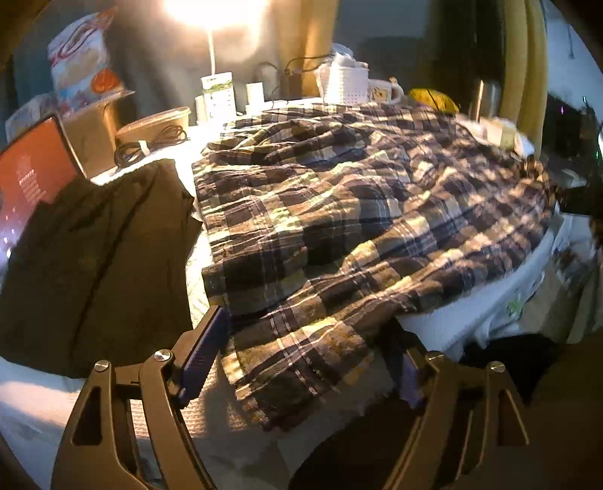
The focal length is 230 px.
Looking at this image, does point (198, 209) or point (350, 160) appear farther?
point (350, 160)

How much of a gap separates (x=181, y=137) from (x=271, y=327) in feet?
1.413

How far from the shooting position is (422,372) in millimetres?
64

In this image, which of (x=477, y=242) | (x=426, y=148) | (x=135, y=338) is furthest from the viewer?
(x=426, y=148)

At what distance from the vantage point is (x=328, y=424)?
86 millimetres

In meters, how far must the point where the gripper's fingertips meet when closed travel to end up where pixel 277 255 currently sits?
0.034

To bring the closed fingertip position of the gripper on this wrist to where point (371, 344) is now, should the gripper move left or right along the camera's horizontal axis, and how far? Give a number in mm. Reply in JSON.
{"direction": "right", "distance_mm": 33}

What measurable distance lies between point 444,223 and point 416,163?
0.121 meters

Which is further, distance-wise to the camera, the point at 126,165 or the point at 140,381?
the point at 126,165

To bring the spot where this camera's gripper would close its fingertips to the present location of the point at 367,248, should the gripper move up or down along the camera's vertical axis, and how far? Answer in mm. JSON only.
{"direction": "up", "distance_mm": 35}

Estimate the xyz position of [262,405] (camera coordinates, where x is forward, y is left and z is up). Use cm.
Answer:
(8.6, 1.7, -7.0)

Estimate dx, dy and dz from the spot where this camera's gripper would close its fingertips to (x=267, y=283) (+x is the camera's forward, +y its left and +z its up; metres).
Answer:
(0.001, 0.019, 0.015)

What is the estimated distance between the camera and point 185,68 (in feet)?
1.169

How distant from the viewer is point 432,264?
13.8cm

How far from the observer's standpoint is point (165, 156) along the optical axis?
1.026 ft

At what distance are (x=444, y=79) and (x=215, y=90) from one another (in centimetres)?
89.3

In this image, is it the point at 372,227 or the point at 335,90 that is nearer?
the point at 372,227

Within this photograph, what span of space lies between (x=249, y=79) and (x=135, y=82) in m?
0.286

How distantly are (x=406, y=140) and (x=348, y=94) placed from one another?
0.273 m

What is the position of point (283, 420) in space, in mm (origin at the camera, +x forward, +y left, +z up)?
(83, 7, -77)

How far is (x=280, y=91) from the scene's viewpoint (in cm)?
48.1

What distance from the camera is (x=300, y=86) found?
468 millimetres

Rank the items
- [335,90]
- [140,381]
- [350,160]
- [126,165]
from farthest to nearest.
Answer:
1. [335,90]
2. [126,165]
3. [350,160]
4. [140,381]

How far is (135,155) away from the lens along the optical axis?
31.5 cm

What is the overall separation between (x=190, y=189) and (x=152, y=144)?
0.223 metres

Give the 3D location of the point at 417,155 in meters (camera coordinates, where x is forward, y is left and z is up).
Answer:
(0.258, -0.153, 0.121)

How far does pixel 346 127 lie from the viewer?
0.251 metres
